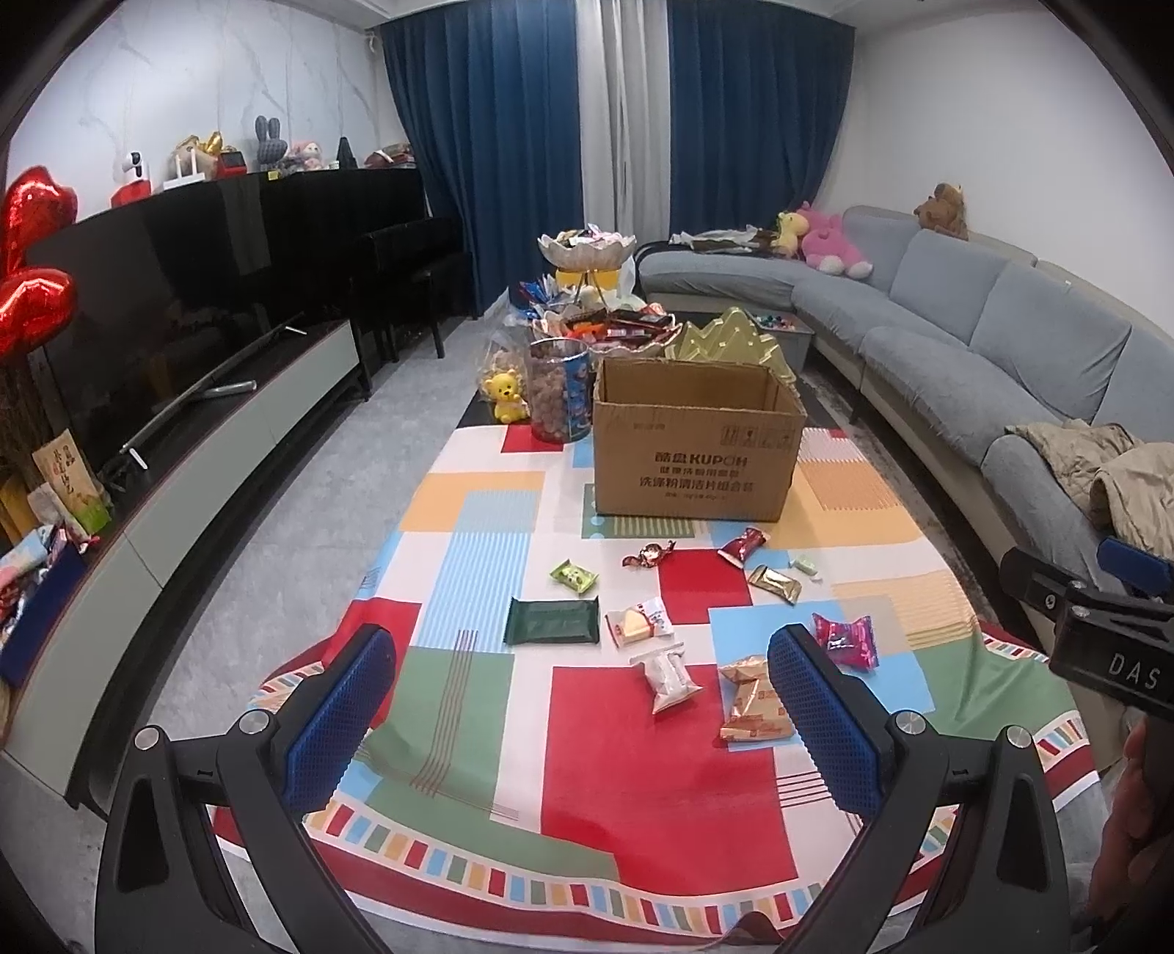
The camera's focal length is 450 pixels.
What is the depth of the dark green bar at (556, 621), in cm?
44.5
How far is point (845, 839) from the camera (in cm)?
23.5
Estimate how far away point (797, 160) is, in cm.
204.3
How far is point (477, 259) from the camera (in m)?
2.550
